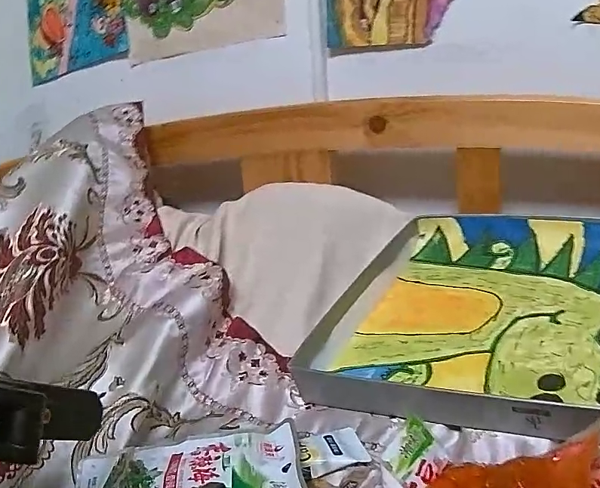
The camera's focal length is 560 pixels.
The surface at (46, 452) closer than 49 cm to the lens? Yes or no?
Yes.

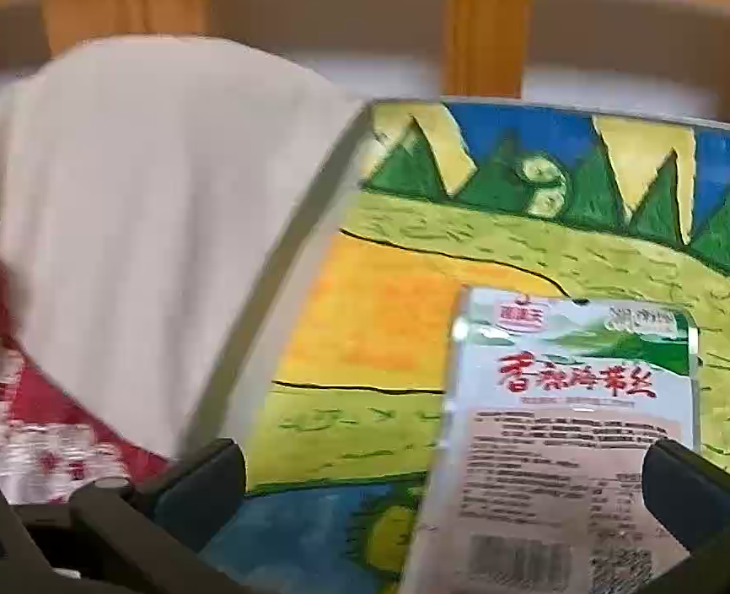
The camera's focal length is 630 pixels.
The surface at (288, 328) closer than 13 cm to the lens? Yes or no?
No.

